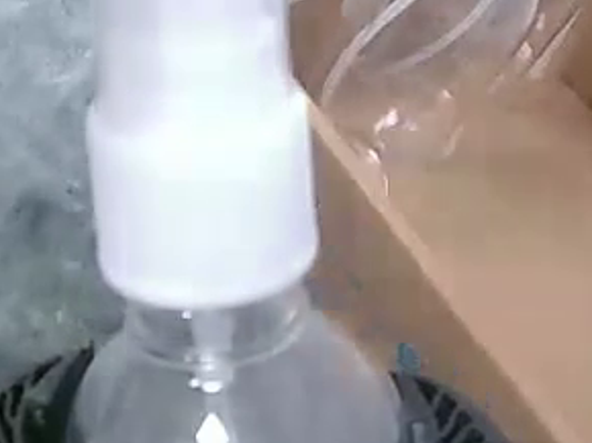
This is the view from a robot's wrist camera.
<question>Which is farther away in this picture, the surface at (511, 305) or the surface at (160, 154)? Reply in plain English.</question>
<answer>In terms of distance to the camera, between the surface at (511, 305) and the surface at (160, 154) the larger belongs to the surface at (511, 305).</answer>
<question>Figure out whether the surface at (362, 19) or the surface at (580, 143) is nearer the camera. Reply in plain English.</question>
<answer>The surface at (580, 143) and the surface at (362, 19) differ in depth, and the closer of them is the surface at (362, 19).</answer>
<question>How long would a straight line from the surface at (362, 19) to the surface at (407, 72) be? Reply in plain English.</question>
<answer>The straight-line distance between the surface at (362, 19) and the surface at (407, 72) is 23 millimeters.</answer>
<question>Depth comparison between the surface at (511, 190) and the surface at (407, 72): which is farther? Reply in plain English.</question>
<answer>Of the surface at (511, 190) and the surface at (407, 72), the one farther from the camera is the surface at (511, 190).</answer>
<question>From the surface at (160, 154), how far is the surface at (307, 50)? Reply in plain English.</question>
<answer>The estimated distance from the surface at (307, 50) to the surface at (160, 154) is 173 millimeters.</answer>
